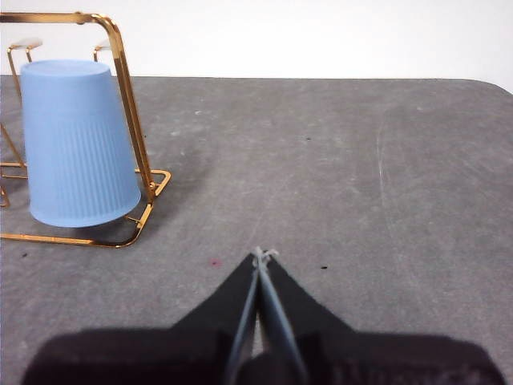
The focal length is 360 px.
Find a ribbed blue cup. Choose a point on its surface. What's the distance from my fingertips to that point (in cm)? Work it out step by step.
Where the fingertips would meet: pixel (262, 261), depth ≈ 13.4 cm
Ribbed blue cup: pixel (82, 180), depth ≈ 25.8 cm
Forward = object depth − fingertip depth = 25.8 − 13.4 = 12.4 cm
Right of the fingertips ≈ -12.8 cm
Down from the fingertips ≈ -3.3 cm
Straight-line distance = √(forward² + right² + down²) = √(12.4² + (-12.8)² + (-3.3)²) = 18.1 cm
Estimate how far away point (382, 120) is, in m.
0.545
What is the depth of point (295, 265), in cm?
29.4
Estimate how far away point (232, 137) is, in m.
0.495
